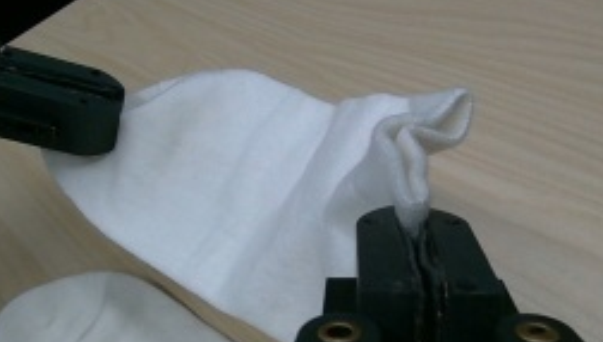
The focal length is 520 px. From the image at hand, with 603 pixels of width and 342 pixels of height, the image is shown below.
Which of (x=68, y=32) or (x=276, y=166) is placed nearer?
(x=276, y=166)

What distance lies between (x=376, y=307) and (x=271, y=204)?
9.9 centimetres

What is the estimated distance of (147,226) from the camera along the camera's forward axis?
0.605 feet

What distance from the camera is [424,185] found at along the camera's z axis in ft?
0.337

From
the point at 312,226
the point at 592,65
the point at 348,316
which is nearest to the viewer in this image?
the point at 348,316

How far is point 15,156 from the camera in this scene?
13.23 inches

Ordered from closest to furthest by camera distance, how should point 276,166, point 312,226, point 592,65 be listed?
point 312,226 < point 276,166 < point 592,65

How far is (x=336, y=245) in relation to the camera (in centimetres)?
13.4

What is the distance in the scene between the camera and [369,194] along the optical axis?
0.404ft

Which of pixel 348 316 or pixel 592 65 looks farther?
pixel 592 65

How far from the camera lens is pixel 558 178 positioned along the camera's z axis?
20.9 centimetres

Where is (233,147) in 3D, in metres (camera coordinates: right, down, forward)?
(-0.024, -0.008, 0.193)

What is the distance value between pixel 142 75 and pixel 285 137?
0.203 metres

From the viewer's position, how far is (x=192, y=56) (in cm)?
35.4

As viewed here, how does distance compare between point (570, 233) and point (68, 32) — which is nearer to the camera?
point (570, 233)

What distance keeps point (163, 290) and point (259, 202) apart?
0.282 ft

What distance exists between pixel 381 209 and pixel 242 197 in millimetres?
79

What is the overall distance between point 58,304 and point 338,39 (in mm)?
206

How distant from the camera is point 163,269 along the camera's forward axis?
0.579 feet

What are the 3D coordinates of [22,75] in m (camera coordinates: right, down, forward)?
(-0.093, -0.032, 0.190)

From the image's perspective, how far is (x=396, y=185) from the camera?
10.4 centimetres

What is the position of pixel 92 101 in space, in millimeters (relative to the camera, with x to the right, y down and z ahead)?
(-70, -23, 189)

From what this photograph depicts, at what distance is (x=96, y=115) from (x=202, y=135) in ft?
0.115
